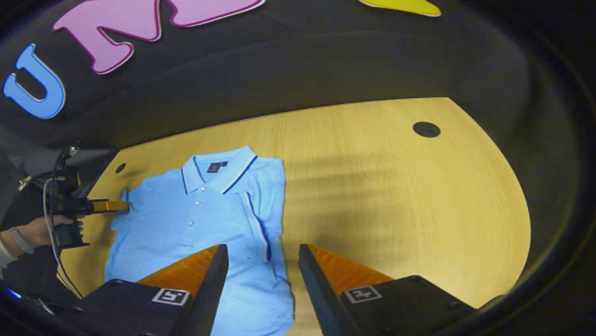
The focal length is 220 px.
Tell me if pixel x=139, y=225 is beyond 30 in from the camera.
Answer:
no
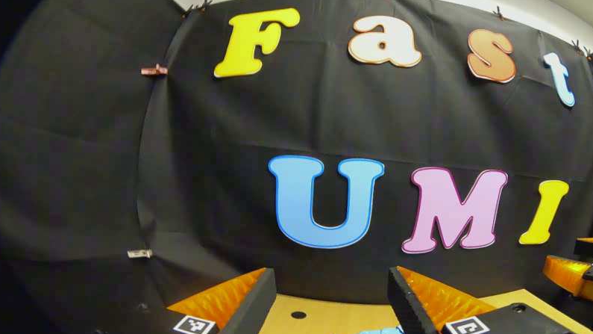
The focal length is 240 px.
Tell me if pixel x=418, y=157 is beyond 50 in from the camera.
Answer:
no
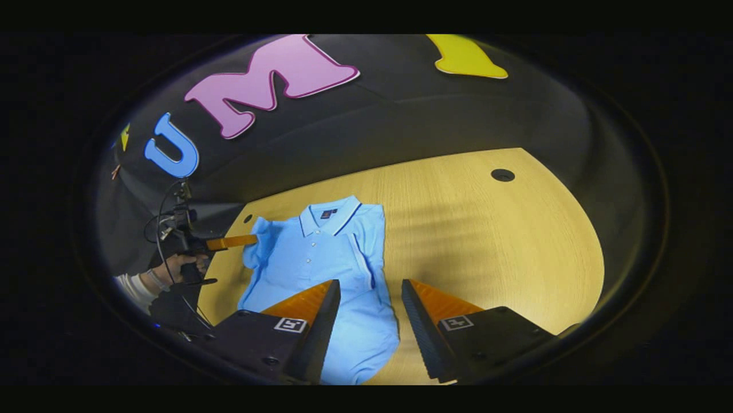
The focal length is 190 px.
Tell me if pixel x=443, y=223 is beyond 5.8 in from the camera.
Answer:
yes
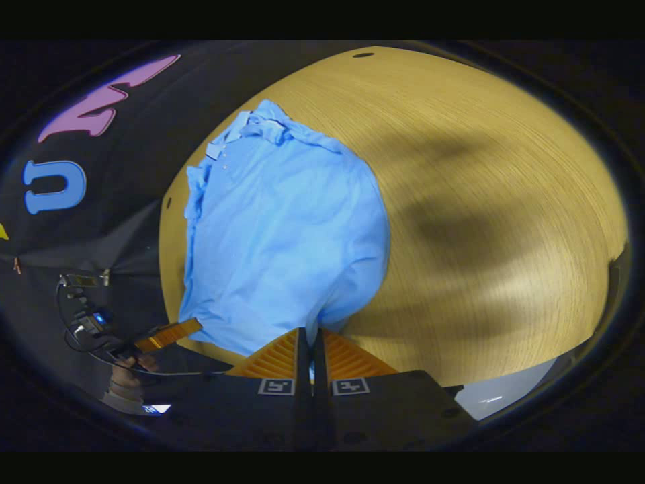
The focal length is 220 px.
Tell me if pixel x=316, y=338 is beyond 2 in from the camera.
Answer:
yes
